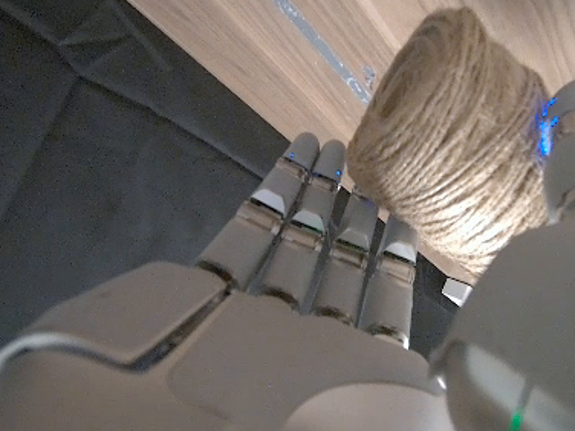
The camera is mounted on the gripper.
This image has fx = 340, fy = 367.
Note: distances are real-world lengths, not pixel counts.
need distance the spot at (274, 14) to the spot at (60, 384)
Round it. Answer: 33 cm.
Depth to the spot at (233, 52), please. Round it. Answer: 44 cm.
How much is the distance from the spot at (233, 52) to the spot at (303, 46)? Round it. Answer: 13 cm.
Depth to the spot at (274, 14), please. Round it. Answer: 33 cm.
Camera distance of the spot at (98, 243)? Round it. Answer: 52 cm.
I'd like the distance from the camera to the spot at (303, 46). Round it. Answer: 34 cm.
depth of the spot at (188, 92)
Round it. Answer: 54 cm.
